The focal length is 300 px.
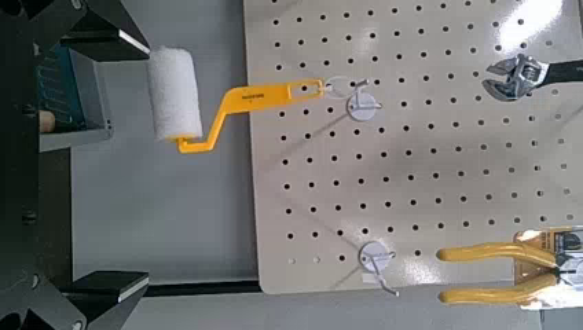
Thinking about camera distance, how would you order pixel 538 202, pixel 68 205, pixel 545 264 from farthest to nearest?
pixel 68 205, pixel 538 202, pixel 545 264

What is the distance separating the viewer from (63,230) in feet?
1.271

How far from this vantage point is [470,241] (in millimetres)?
336

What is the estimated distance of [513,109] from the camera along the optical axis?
0.343 m

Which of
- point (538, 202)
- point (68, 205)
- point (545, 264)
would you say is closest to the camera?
point (545, 264)

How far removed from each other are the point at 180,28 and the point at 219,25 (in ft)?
0.175

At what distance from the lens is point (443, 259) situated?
253mm

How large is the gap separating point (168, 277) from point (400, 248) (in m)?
0.293

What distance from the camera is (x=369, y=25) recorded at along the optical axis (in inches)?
14.09

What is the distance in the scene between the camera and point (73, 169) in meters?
0.399

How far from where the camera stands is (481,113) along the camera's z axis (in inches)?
13.55

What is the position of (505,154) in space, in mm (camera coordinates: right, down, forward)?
(245, -14, 340)

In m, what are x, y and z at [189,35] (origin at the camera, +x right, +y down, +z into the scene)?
(-0.141, -0.179, 0.401)

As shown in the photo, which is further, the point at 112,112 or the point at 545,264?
the point at 112,112

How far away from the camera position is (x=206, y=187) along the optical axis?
38.9 cm

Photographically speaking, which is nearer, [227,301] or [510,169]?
[510,169]

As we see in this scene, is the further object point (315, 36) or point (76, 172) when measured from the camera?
point (76, 172)

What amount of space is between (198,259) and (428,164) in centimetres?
30.7

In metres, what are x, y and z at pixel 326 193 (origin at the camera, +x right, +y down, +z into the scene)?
(0.039, 0.031, 0.348)

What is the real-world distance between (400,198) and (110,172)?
0.374 metres

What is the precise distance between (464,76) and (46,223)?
1.787 ft

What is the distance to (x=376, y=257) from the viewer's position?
0.338 meters

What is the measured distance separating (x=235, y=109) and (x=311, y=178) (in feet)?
0.407
